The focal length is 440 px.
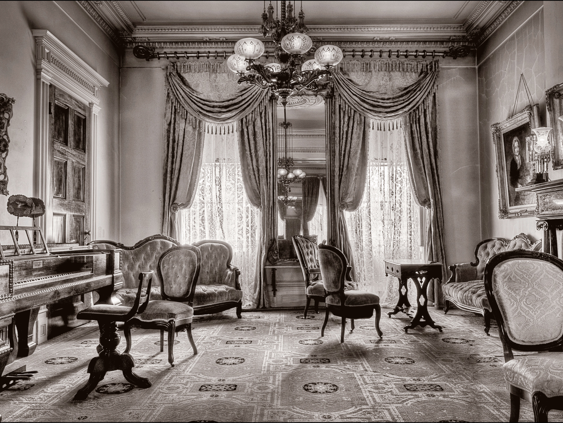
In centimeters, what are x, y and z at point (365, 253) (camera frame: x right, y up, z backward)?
(121, -60, -626)

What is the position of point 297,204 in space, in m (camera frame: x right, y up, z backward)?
(0.25, 0.11, -6.56)

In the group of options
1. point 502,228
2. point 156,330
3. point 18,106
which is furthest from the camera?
point 502,228

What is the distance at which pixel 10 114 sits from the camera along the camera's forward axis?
3820mm

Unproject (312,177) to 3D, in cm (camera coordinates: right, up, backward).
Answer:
(46, 50, -655)

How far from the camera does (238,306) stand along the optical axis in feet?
18.0

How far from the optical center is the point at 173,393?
9.49 ft

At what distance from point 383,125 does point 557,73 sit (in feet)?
8.21

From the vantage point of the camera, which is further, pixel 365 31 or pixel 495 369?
pixel 365 31

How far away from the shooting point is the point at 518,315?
7.57ft

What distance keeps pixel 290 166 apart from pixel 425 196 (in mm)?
2039

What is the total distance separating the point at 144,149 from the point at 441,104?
4382 mm

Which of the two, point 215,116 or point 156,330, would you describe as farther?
point 215,116

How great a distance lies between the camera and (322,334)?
4430 millimetres

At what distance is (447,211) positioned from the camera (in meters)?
6.31

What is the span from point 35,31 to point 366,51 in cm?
419

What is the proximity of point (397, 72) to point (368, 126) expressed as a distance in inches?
35.7

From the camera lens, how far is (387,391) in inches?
113

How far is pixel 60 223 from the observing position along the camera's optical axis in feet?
15.7

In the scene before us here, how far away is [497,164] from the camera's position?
5.63 metres

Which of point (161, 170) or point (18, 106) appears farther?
point (161, 170)

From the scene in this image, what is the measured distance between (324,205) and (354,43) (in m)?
2.40

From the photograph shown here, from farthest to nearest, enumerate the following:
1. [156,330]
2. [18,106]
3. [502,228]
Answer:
[502,228]
[156,330]
[18,106]
